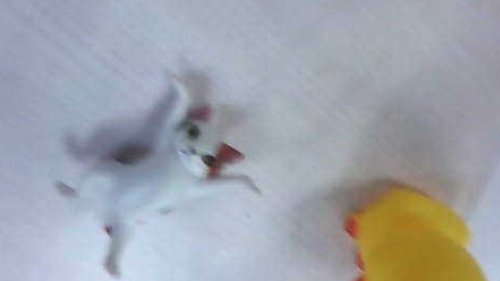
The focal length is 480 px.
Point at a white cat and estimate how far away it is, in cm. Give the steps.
Position in the image: (180, 170)
Edge pixels: (92, 209), (216, 135)
Size in the image = √((216 − 92)² + (209 − 135)²) = 144 px
Physical size ≈ 5.2 cm
Distance from the camera = focal length × physical size ÷ size in the image = 480 × 5.2 ÷ 144 = 17.3 cm
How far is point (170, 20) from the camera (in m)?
0.15
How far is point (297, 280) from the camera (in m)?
0.19
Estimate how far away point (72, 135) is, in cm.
16.2
